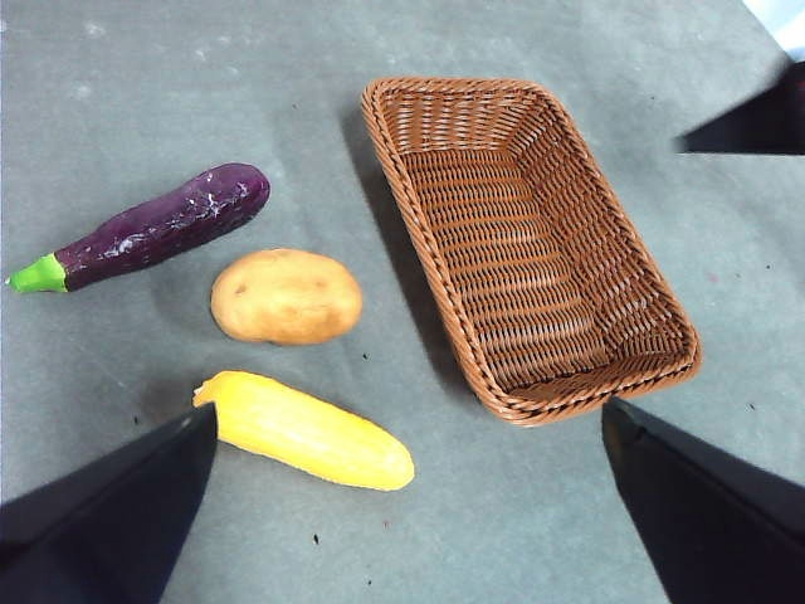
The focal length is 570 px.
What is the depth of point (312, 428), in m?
0.32
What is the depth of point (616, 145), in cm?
63.0
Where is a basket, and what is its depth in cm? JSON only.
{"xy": [562, 317], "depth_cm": 47.1}
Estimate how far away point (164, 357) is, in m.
0.36
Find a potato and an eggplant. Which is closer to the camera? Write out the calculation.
Potato: at (281, 296), depth ≈ 34.3 cm
Eggplant: at (216, 201), depth ≈ 38.3 cm
Comparison: 34.3 < 38.3
Answer: potato
